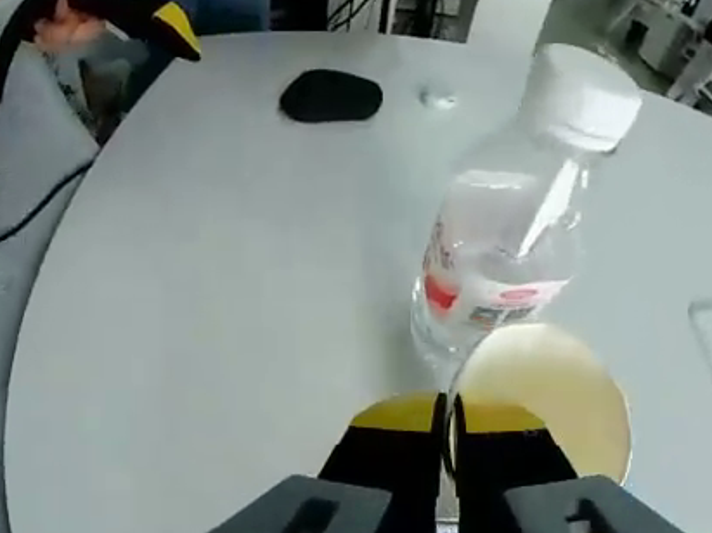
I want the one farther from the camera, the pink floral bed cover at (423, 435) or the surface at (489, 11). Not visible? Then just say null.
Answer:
null
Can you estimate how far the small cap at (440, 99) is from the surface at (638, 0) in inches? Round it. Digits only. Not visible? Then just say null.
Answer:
182
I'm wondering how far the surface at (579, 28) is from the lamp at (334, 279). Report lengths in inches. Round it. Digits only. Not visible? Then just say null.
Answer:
null
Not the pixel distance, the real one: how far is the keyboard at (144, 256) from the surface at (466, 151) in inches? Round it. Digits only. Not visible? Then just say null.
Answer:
null
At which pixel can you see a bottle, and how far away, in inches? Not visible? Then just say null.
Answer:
(524, 224), 4 inches
